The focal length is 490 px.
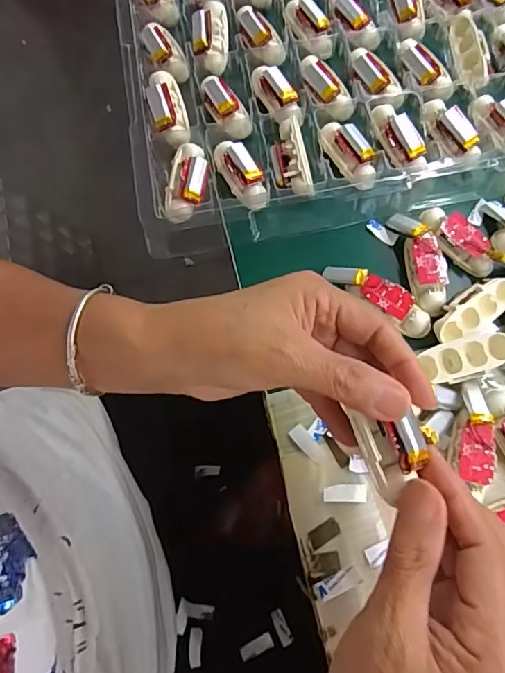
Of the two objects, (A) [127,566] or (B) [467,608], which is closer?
(B) [467,608]

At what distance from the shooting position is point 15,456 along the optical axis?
1.244 feet

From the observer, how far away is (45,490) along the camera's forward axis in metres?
0.374

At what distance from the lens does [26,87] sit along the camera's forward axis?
5.382 ft

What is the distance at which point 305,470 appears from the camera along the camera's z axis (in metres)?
0.322

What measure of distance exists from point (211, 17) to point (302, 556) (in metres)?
0.421

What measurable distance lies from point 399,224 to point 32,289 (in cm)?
25.6

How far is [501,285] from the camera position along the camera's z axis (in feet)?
1.041

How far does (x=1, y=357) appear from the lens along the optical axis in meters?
0.296

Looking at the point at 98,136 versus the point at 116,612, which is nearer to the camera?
the point at 116,612

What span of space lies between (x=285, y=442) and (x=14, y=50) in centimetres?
181.3

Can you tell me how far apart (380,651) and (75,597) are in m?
0.222

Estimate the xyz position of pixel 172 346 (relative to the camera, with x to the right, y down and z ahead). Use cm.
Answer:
(-3.7, 0.2, 23.6)

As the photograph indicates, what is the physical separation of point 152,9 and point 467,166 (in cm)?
31.1

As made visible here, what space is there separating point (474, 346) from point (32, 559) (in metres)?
0.296

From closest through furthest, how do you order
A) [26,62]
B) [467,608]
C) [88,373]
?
1. [467,608]
2. [88,373]
3. [26,62]

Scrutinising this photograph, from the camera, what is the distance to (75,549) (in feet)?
1.174

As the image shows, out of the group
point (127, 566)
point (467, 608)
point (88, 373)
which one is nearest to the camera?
point (467, 608)

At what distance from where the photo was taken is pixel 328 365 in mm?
222

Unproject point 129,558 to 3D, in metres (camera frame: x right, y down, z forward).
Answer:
(-0.088, 0.157, 0.386)

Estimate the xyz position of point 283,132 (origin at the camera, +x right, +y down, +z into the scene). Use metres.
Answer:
(0.025, -0.164, 0.365)

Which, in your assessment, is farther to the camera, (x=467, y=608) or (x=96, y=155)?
(x=96, y=155)

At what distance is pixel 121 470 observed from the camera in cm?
43.2
